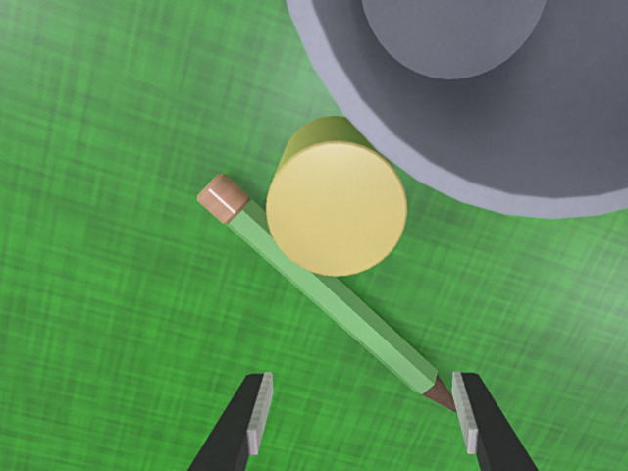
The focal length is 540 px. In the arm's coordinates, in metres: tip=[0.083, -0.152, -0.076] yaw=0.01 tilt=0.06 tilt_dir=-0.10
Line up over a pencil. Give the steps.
Pencil: pixel (325, 291)
Going straight down, the gripper lands at: (358, 338)
Error right in the image ≈ -0.010 m
Error up in the image ≈ 0.016 m
Image right, in the arm's axes = (cos(yaw), sin(yaw)) = (cos(0.01), sin(0.01)) = (1.000, 0.010)
Image up, in the arm's axes = (-sin(yaw), cos(yaw)) = (-0.010, 1.000)
Move = error right · image right + error up · image up = -0.010 · (1.000, 0.010) + 0.016 · (-0.010, 1.000) = (-0.010, 0.016) m
Goal = tip + move = (0.083, -0.152) + (-0.010, 0.016) = (0.073, -0.136) m
Length of the move = √((-0.010)² + 0.016²) = 0.019 m
Lined up already (within 0.02 m)? 0.019 < 0.02, so yes
